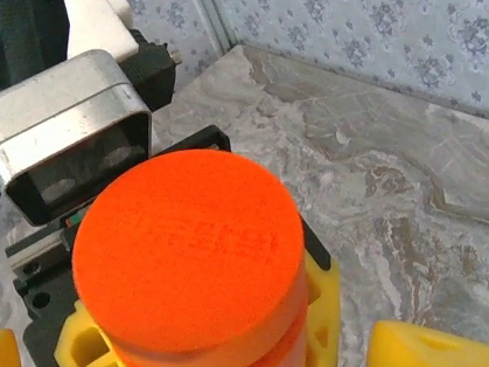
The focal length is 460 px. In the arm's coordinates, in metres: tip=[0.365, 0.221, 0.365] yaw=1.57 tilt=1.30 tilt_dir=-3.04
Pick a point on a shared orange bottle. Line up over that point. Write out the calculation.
Shared orange bottle: pixel (188, 253)
Going straight down, the gripper lands at: (193, 347)
Error right in the image ≈ 0.006 m
Error up in the image ≈ 0.011 m
Image right, in the arm's axes = (cos(yaw), sin(yaw)) = (cos(1.57), sin(1.57)) = (0.001, 1.000)
Image up, in the arm's axes = (-sin(yaw), cos(yaw)) = (-1.000, 0.001)
Move = error right * image right + error up * image up = 0.006 * (0.001, 1.000) + 0.011 * (-1.000, 0.001) = (-0.011, 0.006) m
Goal = tip + move = (0.365, 0.221) + (-0.011, 0.006) = (0.354, 0.227) m
Length of the move = sqrt((-0.011)^2 + 0.006^2) = 0.013 m
Lined up already (within 0.02 m)? 0.013 < 0.02, so yes
